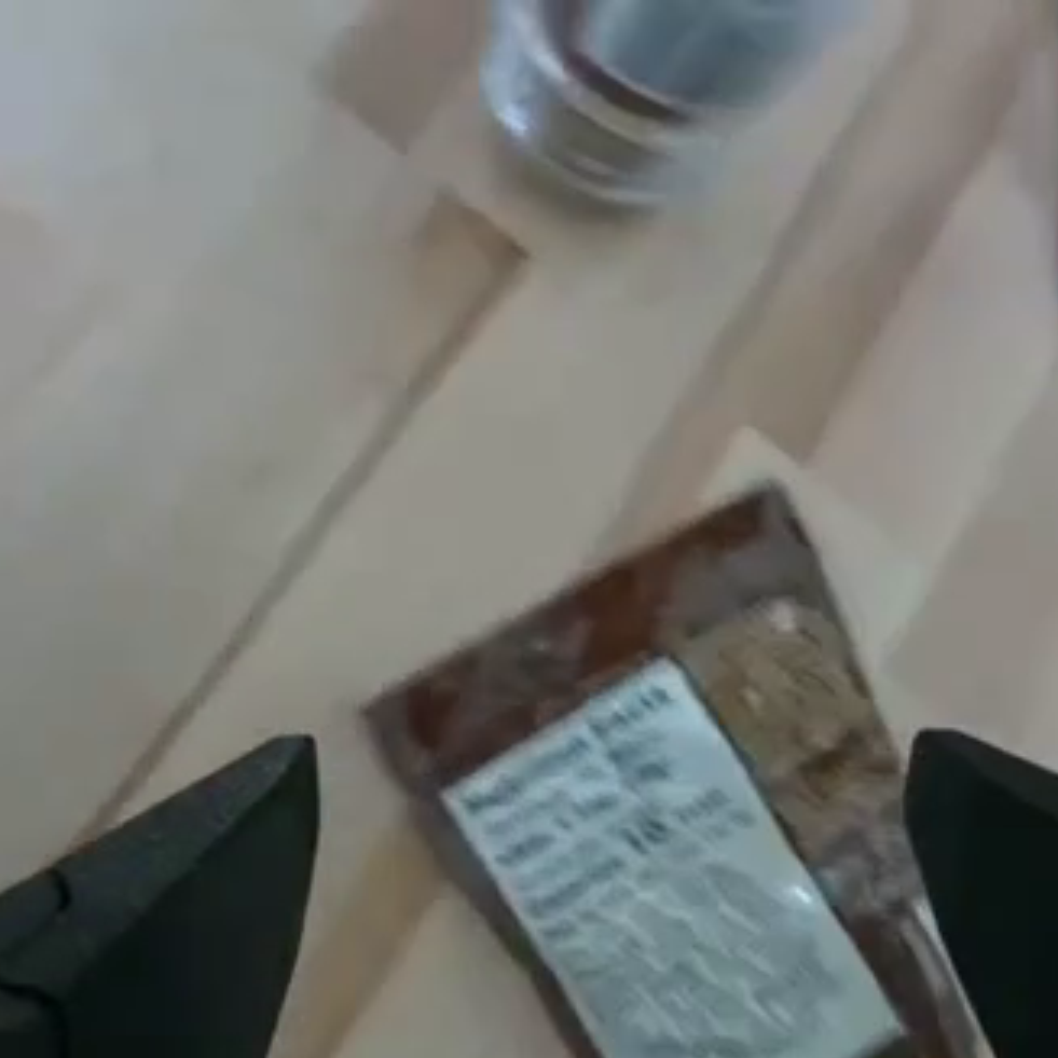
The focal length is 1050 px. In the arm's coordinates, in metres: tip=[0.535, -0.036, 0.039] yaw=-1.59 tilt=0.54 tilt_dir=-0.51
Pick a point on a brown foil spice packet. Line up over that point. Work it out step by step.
Brown foil spice packet: pixel (645, 758)
Going straight down, the gripper lands at: (499, 758)
Offset right in the image ≈ 0.023 m
Offset up in the image ≈ -0.001 m
Image right, in the arm's axes = (cos(yaw), sin(yaw)) = (cos(-1.59), sin(-1.59)) = (-0.019, -1.000)
Image up, in the arm's axes = (-sin(yaw), cos(yaw)) = (1.000, -0.019)
Move = offset right · image right + offset up · image up = 0.023 · (-0.019, -1.000) + (-0.001) · (1.000, -0.019) = (-0.001, -0.023) m
Goal = tip + move = (0.535, -0.036) + (-0.001, -0.023) = (0.534, -0.059) m
Length of the move = √((-0.001)² + (-0.023)²) = 0.023 m
Lined up before the move (within 0.02 m)? 0.023 ≥ 0.02, so no
